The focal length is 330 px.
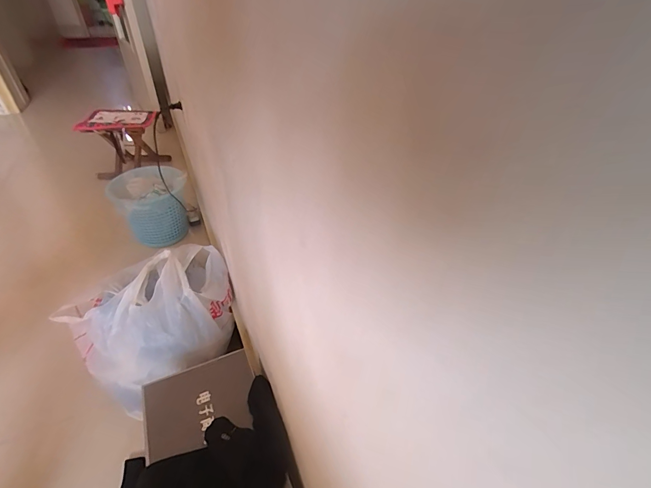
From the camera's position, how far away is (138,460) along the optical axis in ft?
2.310

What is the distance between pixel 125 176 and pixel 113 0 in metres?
1.118

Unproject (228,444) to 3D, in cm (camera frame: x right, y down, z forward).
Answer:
(-15.6, 32.2, 53.2)

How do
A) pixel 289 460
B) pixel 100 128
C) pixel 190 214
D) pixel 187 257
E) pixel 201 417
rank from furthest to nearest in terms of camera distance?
pixel 100 128, pixel 190 214, pixel 187 257, pixel 201 417, pixel 289 460

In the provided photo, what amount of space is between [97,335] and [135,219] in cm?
46.7

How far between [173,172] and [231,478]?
1.015 meters

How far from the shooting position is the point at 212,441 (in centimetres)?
53.4

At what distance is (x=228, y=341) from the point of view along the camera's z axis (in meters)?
0.814

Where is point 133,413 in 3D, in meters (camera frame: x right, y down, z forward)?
(-0.451, 0.397, 0.773)

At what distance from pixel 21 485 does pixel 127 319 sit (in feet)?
1.570

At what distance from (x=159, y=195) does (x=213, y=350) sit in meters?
0.590

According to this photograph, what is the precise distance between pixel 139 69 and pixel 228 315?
187.7cm

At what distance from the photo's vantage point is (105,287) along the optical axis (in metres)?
0.831

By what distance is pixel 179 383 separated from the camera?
0.606 metres

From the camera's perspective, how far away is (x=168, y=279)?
2.492 feet

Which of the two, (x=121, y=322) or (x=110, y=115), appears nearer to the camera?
(x=121, y=322)

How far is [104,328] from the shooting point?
0.750m

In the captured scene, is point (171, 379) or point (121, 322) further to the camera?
point (121, 322)

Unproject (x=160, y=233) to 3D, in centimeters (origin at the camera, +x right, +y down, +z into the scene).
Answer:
(-59.3, -3.7, 117.5)

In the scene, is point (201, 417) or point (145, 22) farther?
point (145, 22)

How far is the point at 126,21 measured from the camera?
1700 mm

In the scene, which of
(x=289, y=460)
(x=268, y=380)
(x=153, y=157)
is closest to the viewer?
(x=289, y=460)

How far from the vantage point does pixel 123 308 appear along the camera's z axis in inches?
29.22
